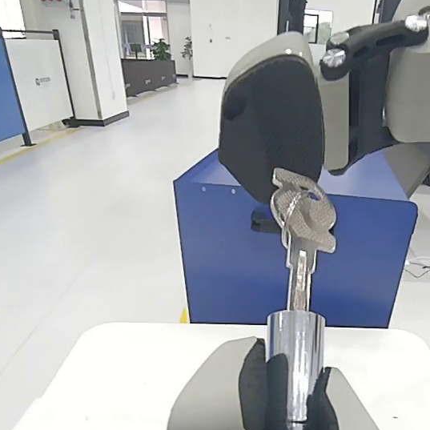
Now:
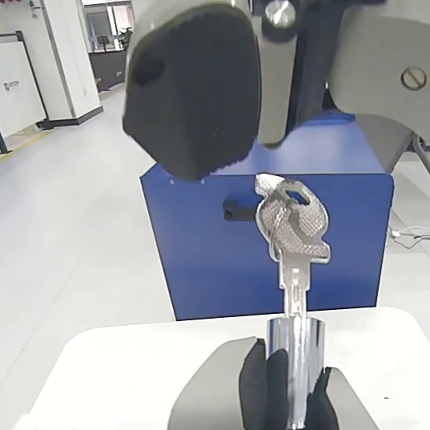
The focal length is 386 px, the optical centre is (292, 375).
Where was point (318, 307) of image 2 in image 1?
[331, 324]
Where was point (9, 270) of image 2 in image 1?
[21, 259]
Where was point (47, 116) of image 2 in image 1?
[74, 114]
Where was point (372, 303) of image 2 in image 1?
[385, 325]
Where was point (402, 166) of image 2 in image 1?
[416, 199]
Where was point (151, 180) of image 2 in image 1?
[183, 186]
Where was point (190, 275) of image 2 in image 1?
[210, 281]
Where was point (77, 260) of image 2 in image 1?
[90, 256]
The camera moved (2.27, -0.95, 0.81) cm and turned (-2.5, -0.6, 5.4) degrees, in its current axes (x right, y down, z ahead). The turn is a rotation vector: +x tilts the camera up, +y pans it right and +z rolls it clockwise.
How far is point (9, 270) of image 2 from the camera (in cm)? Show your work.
In image 1: (21, 259)
Lens distortion: too large to triangulate
Depth ≈ 210.2 cm
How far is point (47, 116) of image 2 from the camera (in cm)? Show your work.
In image 1: (74, 114)
Lens distortion: too large to triangulate
Depth ≈ 503.4 cm
